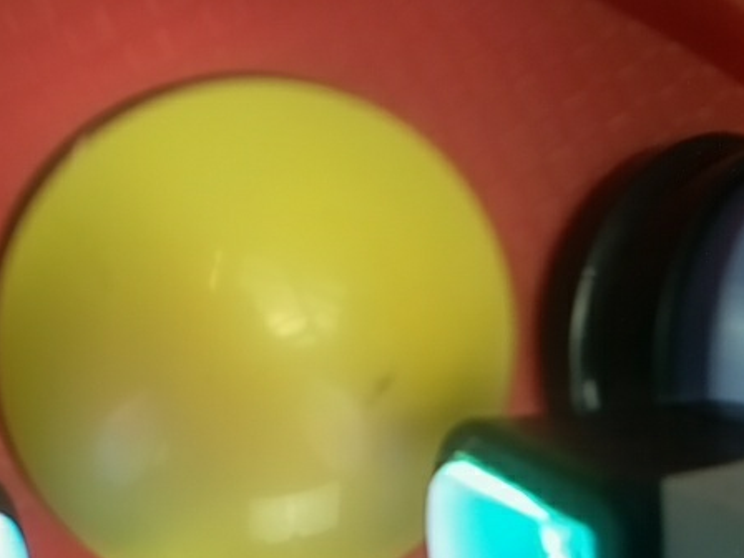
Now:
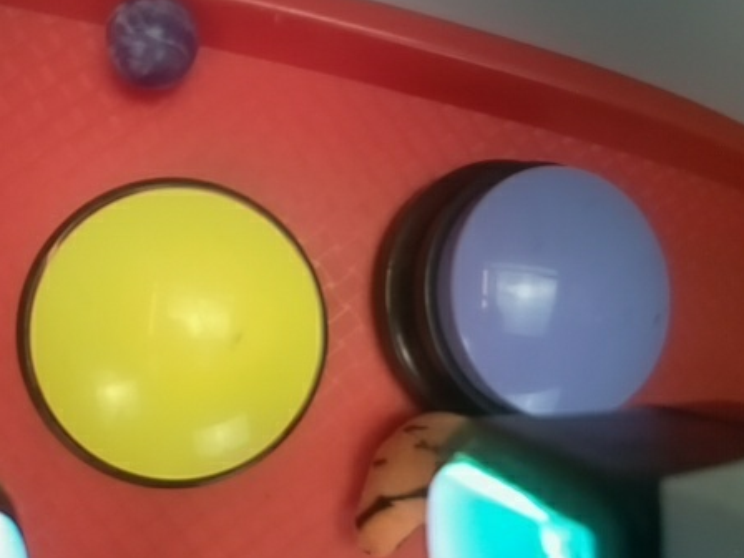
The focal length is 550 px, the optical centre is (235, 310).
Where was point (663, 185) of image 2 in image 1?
out of view
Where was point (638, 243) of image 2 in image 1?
out of view
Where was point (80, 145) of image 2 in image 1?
[122, 13]
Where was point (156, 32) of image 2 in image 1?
out of view
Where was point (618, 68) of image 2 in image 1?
out of view
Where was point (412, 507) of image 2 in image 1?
out of view
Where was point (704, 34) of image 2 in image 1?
out of view
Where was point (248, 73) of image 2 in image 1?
out of view
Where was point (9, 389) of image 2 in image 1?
out of view
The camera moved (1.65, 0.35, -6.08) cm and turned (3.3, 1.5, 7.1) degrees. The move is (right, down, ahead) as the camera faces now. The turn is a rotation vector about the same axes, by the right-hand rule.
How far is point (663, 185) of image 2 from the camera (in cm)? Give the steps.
Match in image 1: out of view, so can't triangulate
Estimated depth ~ 19.0 cm
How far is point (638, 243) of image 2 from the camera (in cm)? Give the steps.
Match in image 1: out of view, so can't triangulate
Estimated depth ~ 14.8 cm
